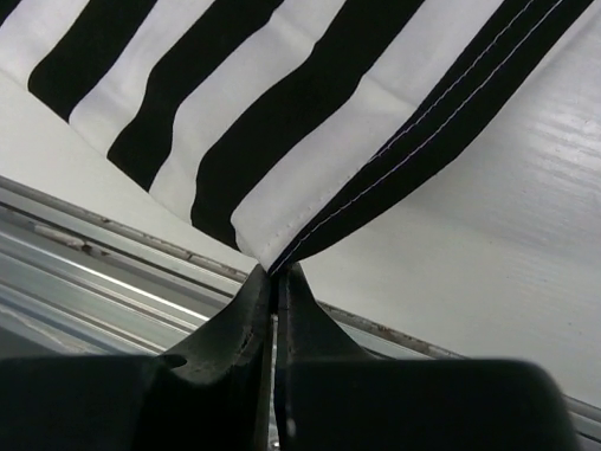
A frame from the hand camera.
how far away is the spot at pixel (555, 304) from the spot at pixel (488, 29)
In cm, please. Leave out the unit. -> 11.1
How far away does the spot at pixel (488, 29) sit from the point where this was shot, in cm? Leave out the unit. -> 14.3
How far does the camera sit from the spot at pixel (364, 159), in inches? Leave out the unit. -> 6.6
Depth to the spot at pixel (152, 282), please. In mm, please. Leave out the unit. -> 258
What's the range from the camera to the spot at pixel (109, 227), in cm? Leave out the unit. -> 24.6
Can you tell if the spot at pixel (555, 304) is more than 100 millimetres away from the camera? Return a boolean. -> true
